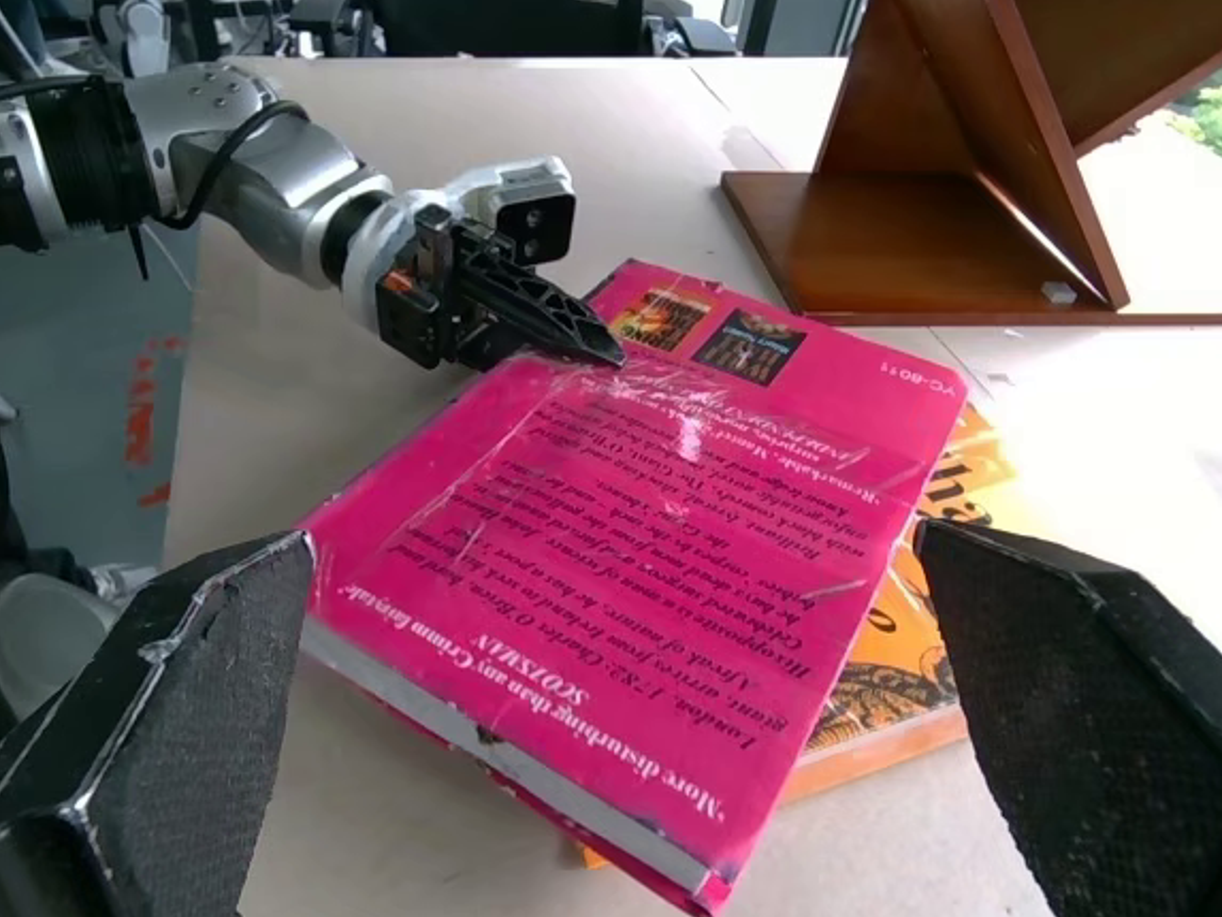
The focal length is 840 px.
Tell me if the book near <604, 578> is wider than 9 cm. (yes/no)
yes
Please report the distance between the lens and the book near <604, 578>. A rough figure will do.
The depth is 24 cm.
